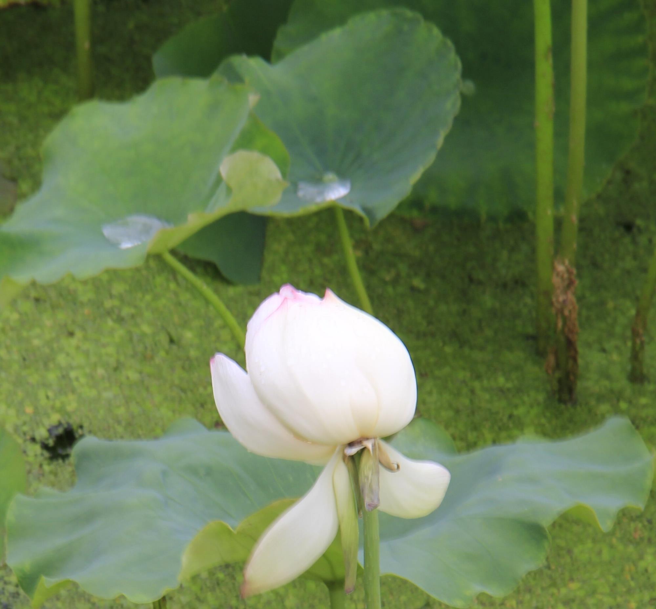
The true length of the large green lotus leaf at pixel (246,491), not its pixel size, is 34.4 centimeters.
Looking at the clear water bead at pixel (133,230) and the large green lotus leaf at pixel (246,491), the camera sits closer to the large green lotus leaf.
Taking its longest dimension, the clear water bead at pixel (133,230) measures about 4.6 centimeters.
